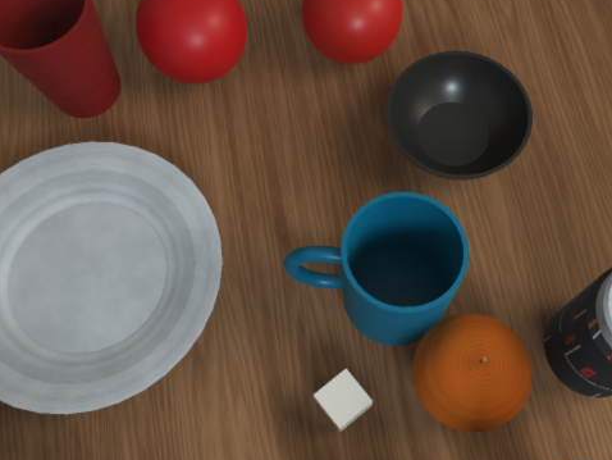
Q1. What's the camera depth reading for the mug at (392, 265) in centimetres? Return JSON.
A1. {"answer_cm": 45.8}

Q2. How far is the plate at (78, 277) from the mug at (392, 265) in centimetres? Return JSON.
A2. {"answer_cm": 22.0}

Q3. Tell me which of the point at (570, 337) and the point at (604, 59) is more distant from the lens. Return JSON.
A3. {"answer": "point at (604, 59)"}

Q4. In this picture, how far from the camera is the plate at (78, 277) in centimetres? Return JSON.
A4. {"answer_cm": 47.0}

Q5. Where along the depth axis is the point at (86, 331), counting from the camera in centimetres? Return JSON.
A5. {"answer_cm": 45.6}

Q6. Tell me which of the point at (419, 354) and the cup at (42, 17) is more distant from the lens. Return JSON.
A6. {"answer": "cup at (42, 17)"}

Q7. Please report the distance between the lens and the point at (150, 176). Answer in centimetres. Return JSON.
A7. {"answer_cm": 48.4}

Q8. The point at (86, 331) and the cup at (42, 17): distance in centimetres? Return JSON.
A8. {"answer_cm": 22.8}

